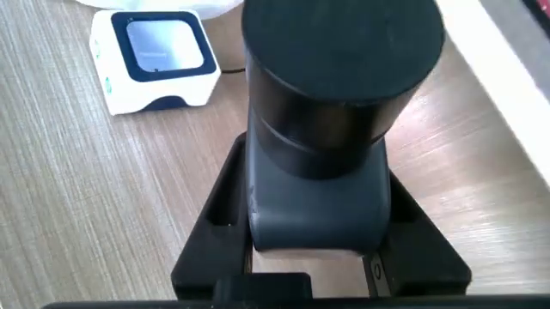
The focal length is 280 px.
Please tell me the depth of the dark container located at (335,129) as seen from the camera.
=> Somewhere near 51 millimetres.
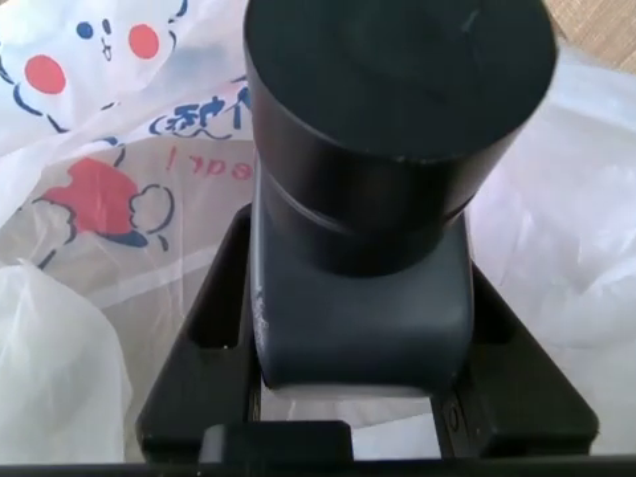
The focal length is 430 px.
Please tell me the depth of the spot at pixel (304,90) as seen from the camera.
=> Somewhere near 46 millimetres.
